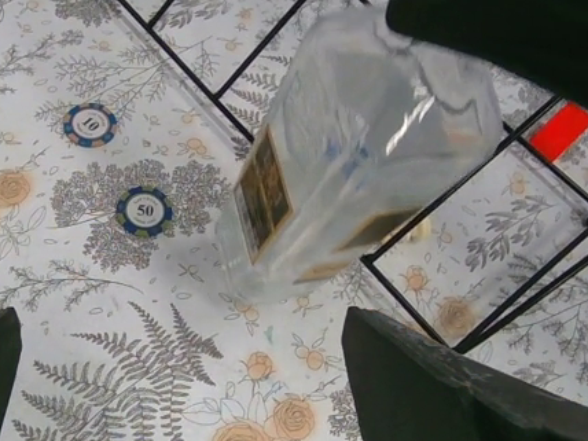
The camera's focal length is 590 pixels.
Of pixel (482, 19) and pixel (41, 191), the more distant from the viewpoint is pixel (41, 191).
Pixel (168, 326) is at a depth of 15.0 inches.
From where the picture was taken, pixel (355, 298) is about 17.0 inches away.
